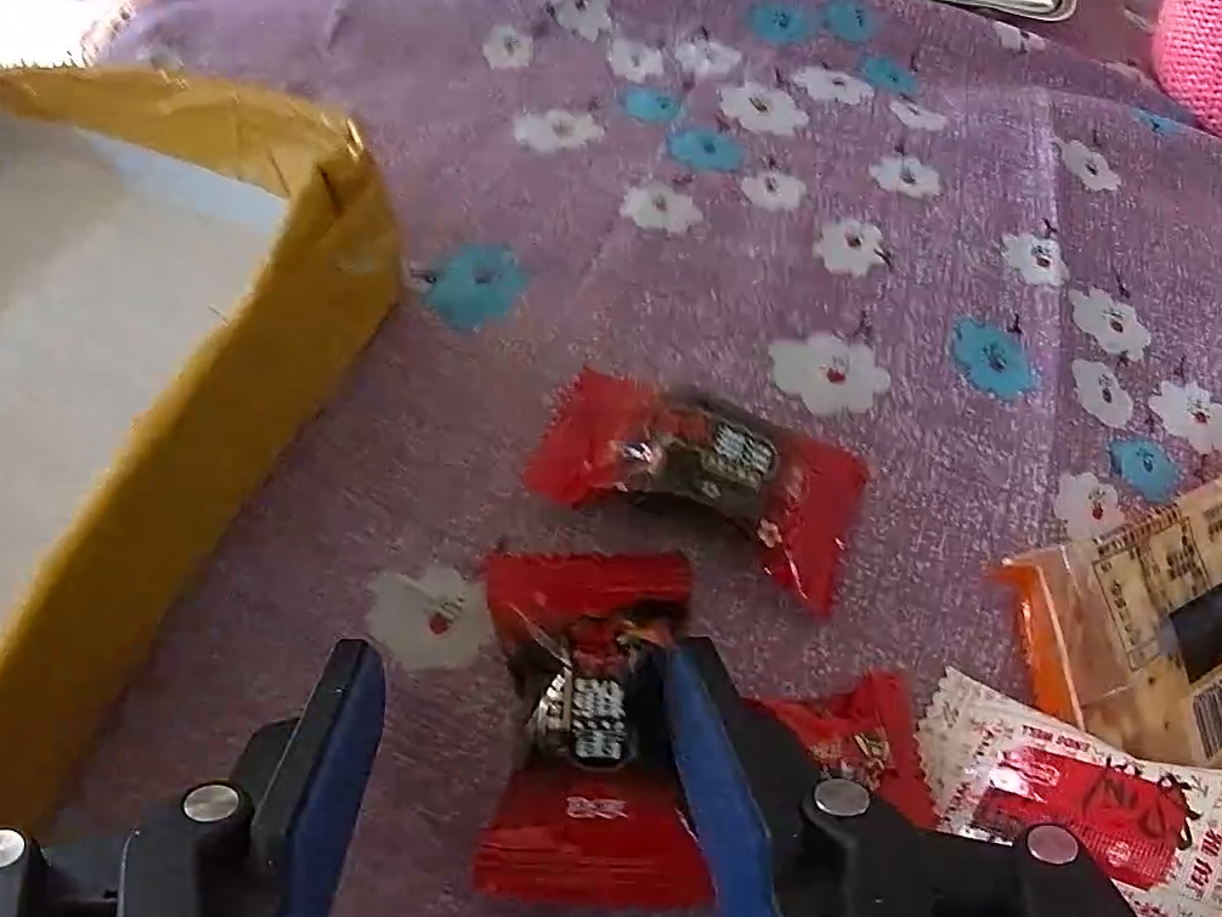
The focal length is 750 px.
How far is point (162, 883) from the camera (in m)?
0.06
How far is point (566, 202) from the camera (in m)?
0.19
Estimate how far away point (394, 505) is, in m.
0.15
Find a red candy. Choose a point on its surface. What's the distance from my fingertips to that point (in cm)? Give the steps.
Where the fingertips would meet: pixel (525, 674), depth ≈ 12.9 cm
Red candy: pixel (617, 435), depth ≈ 13.9 cm
Forward = object depth - fingertip depth = 13.9 - 12.9 = 1.0 cm
Right of the fingertips ≈ 1.7 cm
Down from the fingertips ≈ -4.3 cm
Distance = sqrt(forward^2 + right^2 + down^2) = sqrt(1.0^2 + 1.7^2 + (-4.3)^2) = 4.7 cm
